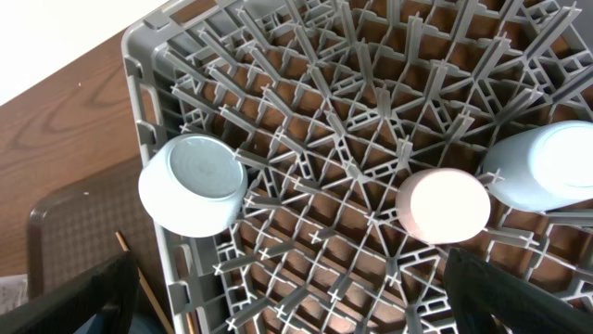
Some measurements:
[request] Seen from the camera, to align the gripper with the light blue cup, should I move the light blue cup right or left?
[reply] left
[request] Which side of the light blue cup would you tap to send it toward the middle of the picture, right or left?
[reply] right
